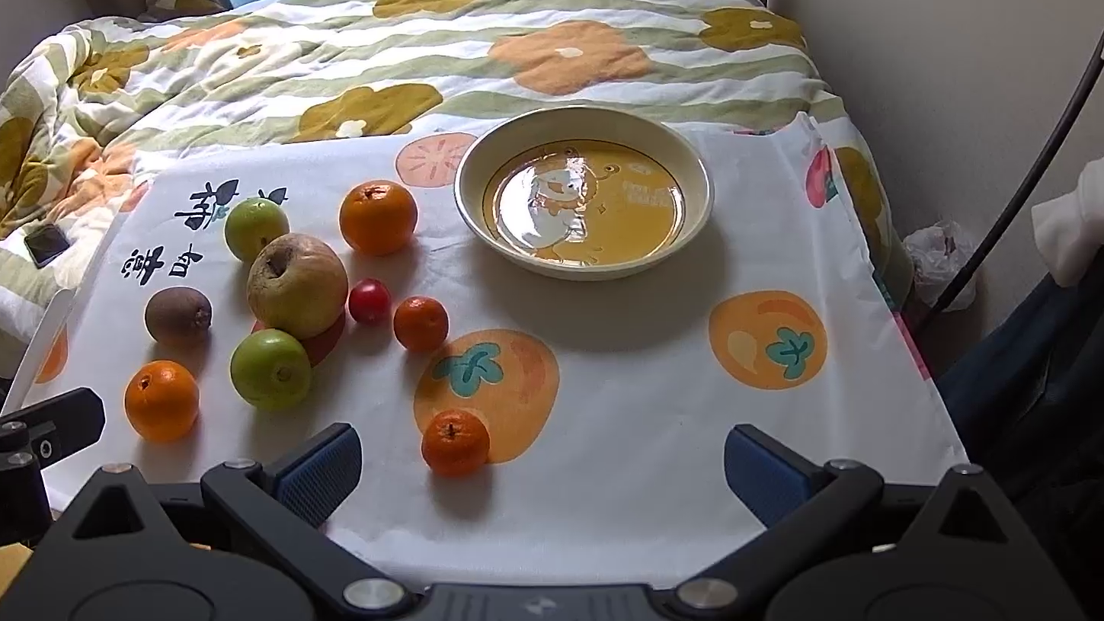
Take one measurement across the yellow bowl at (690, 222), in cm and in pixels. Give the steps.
Actual size ≈ 19.9 cm
Opposite edges: (455, 193), (712, 193)
Size in the image = 712 - 455 = 257 px
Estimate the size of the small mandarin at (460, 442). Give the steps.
Actual size ≈ 3.9 cm
Opposite edges: (421, 445), (489, 440)
Size in the image = √((489 - 421)² + (445 - 440)²) = 68 px
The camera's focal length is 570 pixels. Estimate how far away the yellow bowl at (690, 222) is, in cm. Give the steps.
Distance = focal length × actual size / size in the image = 570 × 19.9 / 257 = 44.1 cm
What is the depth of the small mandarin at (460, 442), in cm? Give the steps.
Distance = focal length × actual size / size in the image = 570 × 3.9 / 68 = 32.7 cm
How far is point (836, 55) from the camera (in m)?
1.094
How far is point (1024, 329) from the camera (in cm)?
31.3
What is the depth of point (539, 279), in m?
0.414
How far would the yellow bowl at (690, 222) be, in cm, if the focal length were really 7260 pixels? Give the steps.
Distance = focal length × actual size / size in the image = 7260 × 19.9 / 257 = 562.2 cm
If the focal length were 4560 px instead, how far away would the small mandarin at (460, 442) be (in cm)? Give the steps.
Distance = focal length × actual size / size in the image = 4560 × 3.9 / 68 = 261.5 cm
